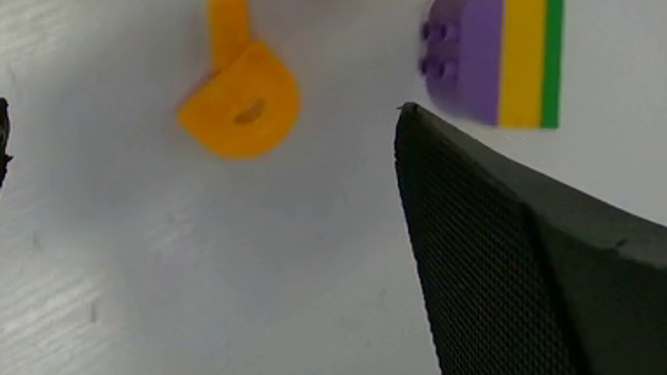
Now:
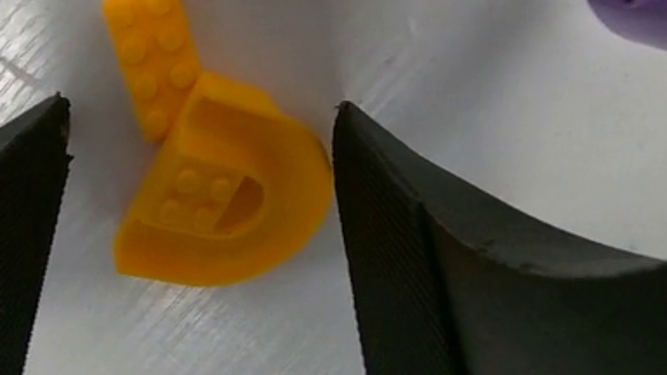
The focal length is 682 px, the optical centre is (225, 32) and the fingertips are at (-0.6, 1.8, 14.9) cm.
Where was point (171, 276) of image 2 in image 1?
[200, 135]
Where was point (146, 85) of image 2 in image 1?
[222, 40]
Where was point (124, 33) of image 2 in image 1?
[217, 13]
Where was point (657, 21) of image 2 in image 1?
[448, 88]
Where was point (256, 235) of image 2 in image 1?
[253, 130]
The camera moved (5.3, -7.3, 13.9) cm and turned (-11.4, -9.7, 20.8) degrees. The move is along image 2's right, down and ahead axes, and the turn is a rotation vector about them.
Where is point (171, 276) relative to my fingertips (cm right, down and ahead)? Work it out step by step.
Same point in image 1: (200, 135)
Lens distortion: small
Without the rotation = (200, 135) rotated by (11.4, 9.7, -20.8) degrees = (327, -17)
Parallax in y = -17 - 276 = -293 px
Pixels from centre = -17 - 32 = -49 px
Depth = (focal length × move down - pixels from centre × move ahead) / parallax = (682 × (-7.3) - (-49) × 13.9) / (-293) = (-4978.6 - (-681.1)) / (-293) = -4297.5 / (-293) = 14.7 cm
Right of the camera = (x - centre x) × depth / focal length = (171 - 225) × 14.7 / 682 = -1.2 cm
Down from the camera = (y - centre y) × depth / focal length = (276 - 32) × 14.7 / 682 = 5.3 cm
From the fingertips = (right, down, depth) - fingertips = (-1.2, 5.3, 14.7) - (-0.6, 1.8, 14.9) = (-0.6, 3.5, -0.2) cm
Between the fingers? no
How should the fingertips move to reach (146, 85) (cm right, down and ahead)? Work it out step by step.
Same point in image 1: (222, 40)
Lens distortion: small
Without the rotation = (222, 40) rotated by (11.4, 9.7, -20.8) degrees = (315, -116)
Parallax in y = -116 - 85 = -201 px
Pixels from centre = -116 - 32 = -148 px
Depth = (focal length × move down - pixels from centre × move ahead) / parallax = (682 × (-7.3) - (-148) × 13.9) / (-201) = (-4978.6 - (-2057.2)) / (-201) = -2921.4 / (-201) = 14.5 cm
Right of the camera = (x - centre x) × depth / focal length = (146 - 225) × 14.5 / 682 = -1.7 cm
Down from the camera = (y - centre y) × depth / focal length = (85 - 32) × 14.5 / 682 = 1.1 cm
From the fingertips = (right, down, depth) - fingertips = (-1.7, 1.1, 14.5) - (-0.6, 1.8, 14.9) = (-1.1, -0.7, -0.4) cm
Between the fingers? yes
